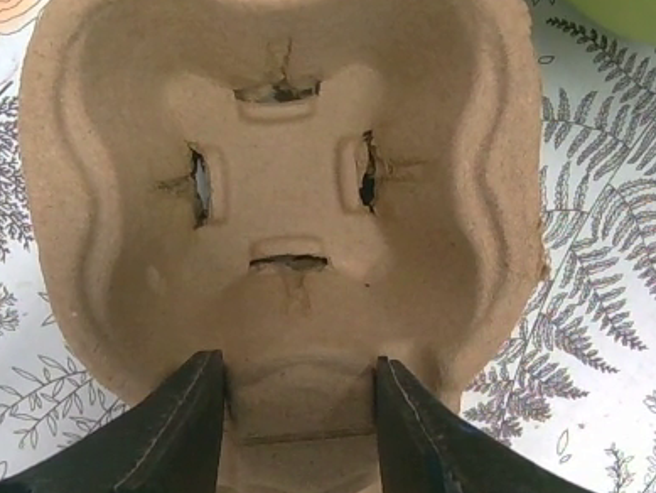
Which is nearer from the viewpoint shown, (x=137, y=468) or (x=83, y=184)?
(x=137, y=468)

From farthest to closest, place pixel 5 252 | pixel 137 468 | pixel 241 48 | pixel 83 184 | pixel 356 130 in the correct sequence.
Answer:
pixel 5 252 > pixel 356 130 > pixel 241 48 > pixel 83 184 > pixel 137 468

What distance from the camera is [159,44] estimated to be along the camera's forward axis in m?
0.148

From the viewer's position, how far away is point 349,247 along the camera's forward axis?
0.591ft

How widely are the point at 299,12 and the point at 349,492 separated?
10.8 centimetres

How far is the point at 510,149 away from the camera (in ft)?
0.456

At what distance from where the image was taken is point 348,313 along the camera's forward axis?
0.163m

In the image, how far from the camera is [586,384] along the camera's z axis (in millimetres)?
227

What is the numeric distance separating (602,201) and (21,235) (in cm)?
18.5

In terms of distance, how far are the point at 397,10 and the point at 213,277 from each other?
7.9 cm

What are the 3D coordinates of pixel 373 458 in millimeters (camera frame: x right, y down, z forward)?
(11, 50, 152)

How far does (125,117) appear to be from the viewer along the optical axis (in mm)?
146

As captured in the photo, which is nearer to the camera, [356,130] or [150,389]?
[150,389]

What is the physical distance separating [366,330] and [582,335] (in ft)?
0.338

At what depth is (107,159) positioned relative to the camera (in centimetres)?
13.4

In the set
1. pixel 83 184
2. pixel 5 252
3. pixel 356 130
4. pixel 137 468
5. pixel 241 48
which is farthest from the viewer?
pixel 5 252

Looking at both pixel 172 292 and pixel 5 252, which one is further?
pixel 5 252

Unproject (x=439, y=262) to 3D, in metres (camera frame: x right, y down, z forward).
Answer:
(0.026, 0.004, 0.158)

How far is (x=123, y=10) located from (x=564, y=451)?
19.6cm

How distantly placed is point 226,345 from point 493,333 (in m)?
0.060

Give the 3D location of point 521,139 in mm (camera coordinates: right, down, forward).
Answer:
(40, -22, 139)

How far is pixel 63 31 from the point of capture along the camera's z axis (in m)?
0.126

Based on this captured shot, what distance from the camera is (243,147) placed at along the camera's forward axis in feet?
0.572
